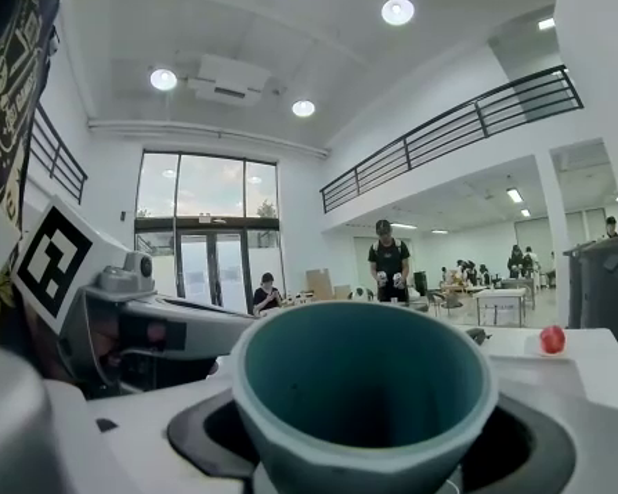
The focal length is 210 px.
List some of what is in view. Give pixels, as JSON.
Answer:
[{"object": "cup", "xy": [361, 408]}]

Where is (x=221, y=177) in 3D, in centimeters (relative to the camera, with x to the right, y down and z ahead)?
(-230.1, -180.4, 544.6)

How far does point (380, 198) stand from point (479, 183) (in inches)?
77.85

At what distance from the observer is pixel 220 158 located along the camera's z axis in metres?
5.496

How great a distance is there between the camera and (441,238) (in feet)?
19.244

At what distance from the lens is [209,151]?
5.305 metres

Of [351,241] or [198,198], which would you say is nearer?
[198,198]

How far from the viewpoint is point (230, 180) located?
5528mm

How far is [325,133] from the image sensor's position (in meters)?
5.771

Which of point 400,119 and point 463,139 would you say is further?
point 400,119

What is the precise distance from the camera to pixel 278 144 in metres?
5.800

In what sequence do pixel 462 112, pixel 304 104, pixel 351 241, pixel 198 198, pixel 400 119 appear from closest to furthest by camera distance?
pixel 462 112 < pixel 400 119 < pixel 304 104 < pixel 198 198 < pixel 351 241

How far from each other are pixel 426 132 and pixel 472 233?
380.5cm

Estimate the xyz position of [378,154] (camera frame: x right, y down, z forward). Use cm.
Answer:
(145.6, -210.7, 434.5)

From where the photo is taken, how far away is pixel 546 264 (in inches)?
130.73

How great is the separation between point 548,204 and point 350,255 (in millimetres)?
5282

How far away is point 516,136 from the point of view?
1.825 metres

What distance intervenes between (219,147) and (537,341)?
6444 mm
